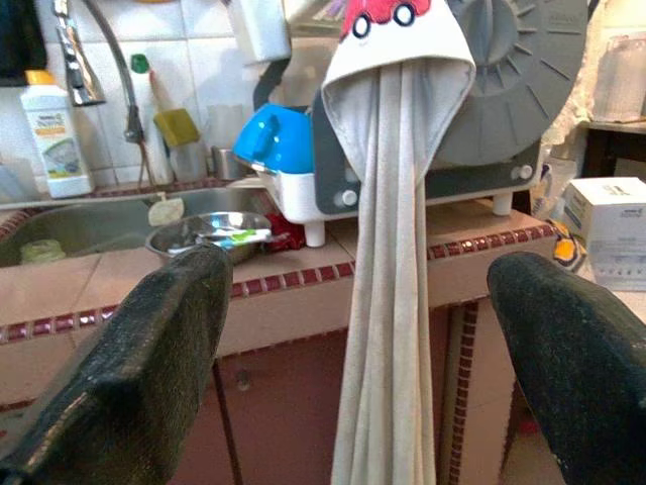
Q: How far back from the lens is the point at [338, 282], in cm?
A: The camera is 43.4 cm from the point at [338, 282].
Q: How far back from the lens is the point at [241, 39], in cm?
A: The camera is 59.8 cm from the point at [241, 39].
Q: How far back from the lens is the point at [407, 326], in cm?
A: The camera is 42.7 cm from the point at [407, 326].
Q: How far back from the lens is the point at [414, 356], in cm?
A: The camera is 43.6 cm from the point at [414, 356].
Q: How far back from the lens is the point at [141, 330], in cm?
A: The camera is 6.1 cm from the point at [141, 330].
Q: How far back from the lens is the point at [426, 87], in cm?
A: The camera is 36.6 cm from the point at [426, 87].
